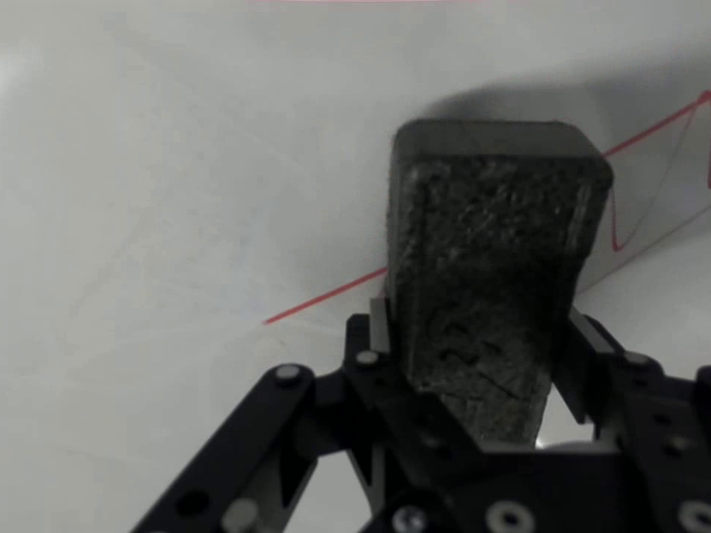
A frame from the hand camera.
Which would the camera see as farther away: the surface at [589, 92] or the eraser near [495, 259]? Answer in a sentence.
That's the surface at [589, 92].
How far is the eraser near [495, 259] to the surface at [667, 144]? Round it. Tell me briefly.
Approximately 4 inches.
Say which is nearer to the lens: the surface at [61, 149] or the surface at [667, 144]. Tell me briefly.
The surface at [61, 149], it seems.
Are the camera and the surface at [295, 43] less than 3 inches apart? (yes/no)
no
